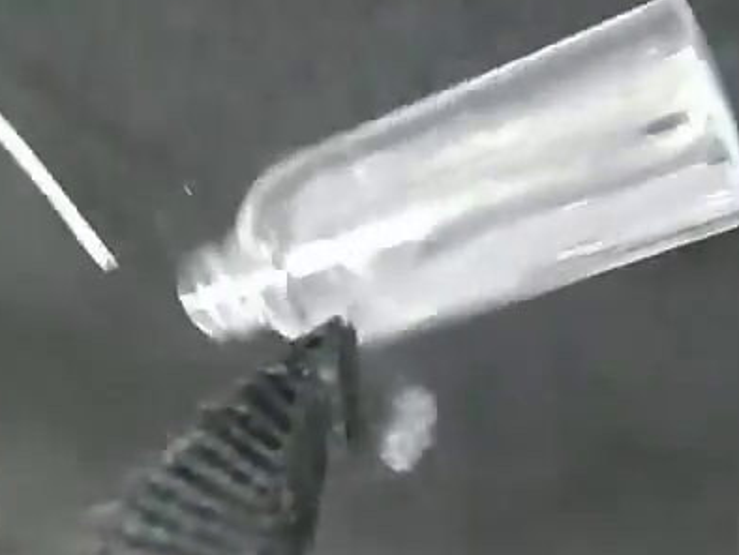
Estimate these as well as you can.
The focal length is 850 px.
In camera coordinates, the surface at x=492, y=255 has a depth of 19.3 centimeters.
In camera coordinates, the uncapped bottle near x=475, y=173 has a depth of 18.4 centimeters.
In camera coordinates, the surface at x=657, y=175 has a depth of 17.8 centimeters.
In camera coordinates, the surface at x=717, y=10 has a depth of 15.9 centimeters.
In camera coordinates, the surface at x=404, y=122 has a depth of 18.0 centimeters.
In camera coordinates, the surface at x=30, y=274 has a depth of 21.3 centimeters.
